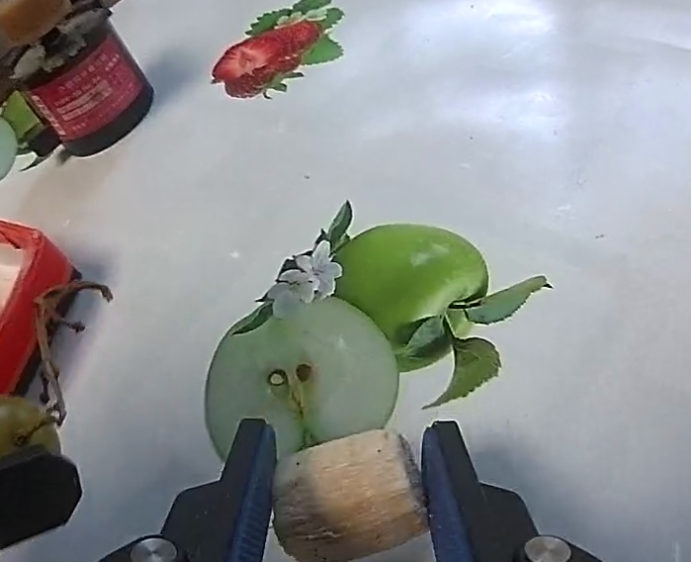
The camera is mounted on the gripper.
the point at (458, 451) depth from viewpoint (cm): 11.0
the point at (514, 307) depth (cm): 16.1
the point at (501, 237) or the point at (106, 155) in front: point at (501, 237)
